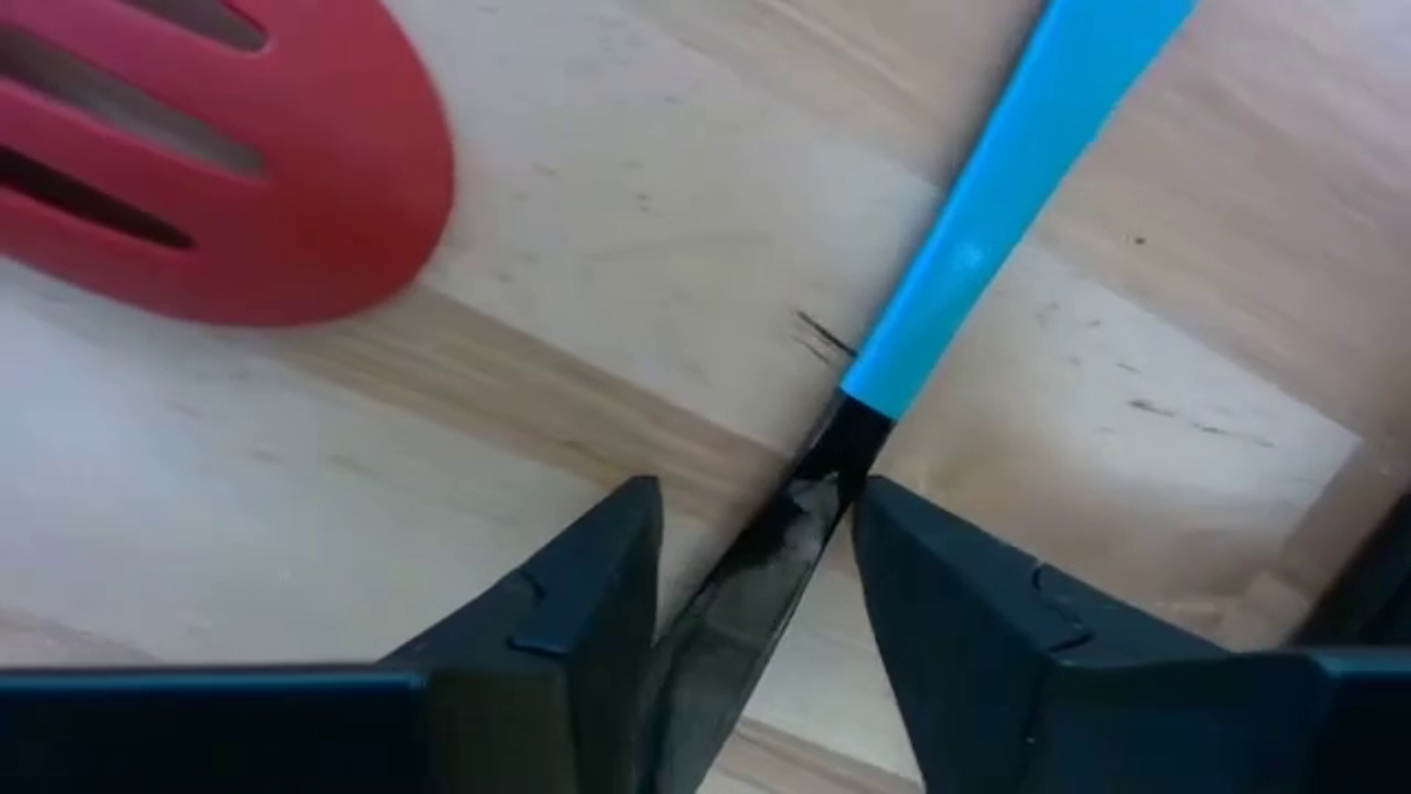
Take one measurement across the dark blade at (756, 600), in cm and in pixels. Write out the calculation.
Actual size ≈ 1.3 cm
Edge pixels: (711, 576), (791, 618)
Apparent size = √((791 - 711)² + (618 - 576)²) = 90 px
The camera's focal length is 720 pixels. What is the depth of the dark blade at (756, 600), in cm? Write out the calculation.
Distance from the camera = focal length × actual size / apparent size = 720 × 1.3 / 90 = 10.4 cm
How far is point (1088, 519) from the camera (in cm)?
10.7
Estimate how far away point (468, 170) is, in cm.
8.4
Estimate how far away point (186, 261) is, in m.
0.081
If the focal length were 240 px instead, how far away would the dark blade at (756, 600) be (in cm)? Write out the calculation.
Distance from the camera = focal length × actual size / apparent size = 240 × 1.3 / 90 = 3.5 cm
